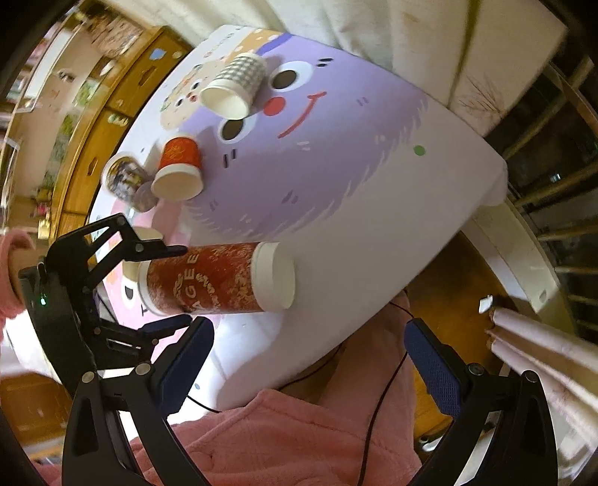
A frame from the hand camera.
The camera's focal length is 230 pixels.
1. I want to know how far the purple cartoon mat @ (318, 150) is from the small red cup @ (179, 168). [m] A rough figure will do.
0.19 m
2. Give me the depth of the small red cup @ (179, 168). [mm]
258 mm
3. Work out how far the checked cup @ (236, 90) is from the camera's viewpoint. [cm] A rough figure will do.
23 cm
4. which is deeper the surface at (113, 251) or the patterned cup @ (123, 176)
the patterned cup @ (123, 176)
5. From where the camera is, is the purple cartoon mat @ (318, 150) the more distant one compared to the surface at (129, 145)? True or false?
false
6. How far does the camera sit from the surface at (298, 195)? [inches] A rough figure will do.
11 in
